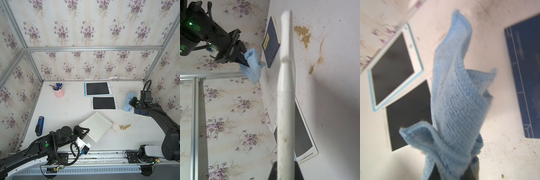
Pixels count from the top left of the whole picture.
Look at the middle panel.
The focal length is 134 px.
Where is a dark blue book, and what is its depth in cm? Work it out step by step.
Position in the image: (271, 42)
Edges: (266, 63), (276, 23)
Span in pixels = √((276 − 266)² + (63 − 23)²) = 41 px
True span ≈ 19.5 cm
Distance = focal length × true span / span in pixels = 134 × 19.5 / 41 = 63.7 cm
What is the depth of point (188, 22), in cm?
31.1
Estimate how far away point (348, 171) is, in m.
0.28
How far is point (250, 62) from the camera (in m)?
0.44
